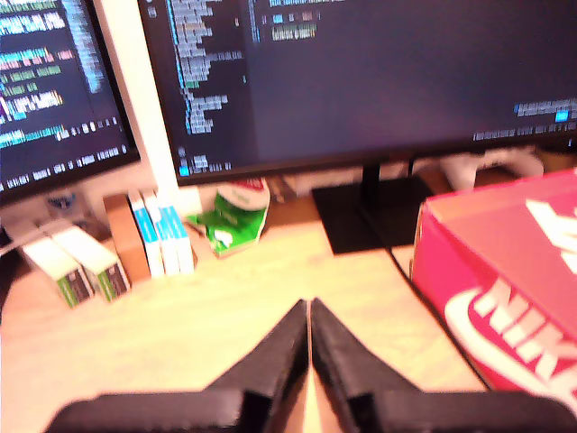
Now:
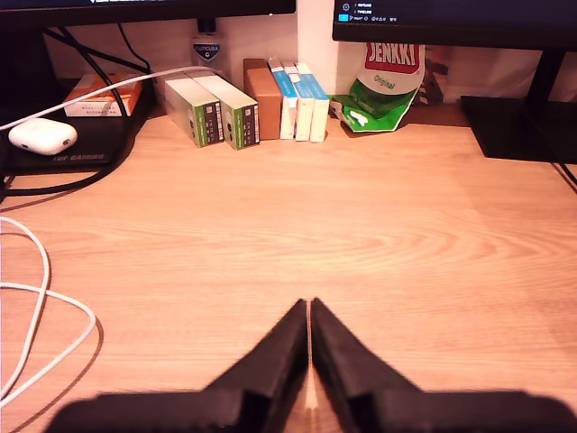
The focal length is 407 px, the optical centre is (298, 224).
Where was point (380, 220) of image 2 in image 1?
hidden
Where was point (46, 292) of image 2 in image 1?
out of view
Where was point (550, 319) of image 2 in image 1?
hidden
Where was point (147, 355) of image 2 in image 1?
out of view
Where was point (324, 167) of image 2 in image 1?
[196, 304]
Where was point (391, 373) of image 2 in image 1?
on the gripper
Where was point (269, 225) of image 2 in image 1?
hidden
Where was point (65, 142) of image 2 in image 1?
out of view
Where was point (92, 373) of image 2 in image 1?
out of view
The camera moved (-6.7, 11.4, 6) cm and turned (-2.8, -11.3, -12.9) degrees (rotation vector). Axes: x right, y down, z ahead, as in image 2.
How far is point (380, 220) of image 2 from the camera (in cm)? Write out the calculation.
In image 1: hidden, so can't triangulate
Depth: about 36.2 cm
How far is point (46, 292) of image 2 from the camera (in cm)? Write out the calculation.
In image 1: out of view, so can't triangulate
Depth: about 28.2 cm
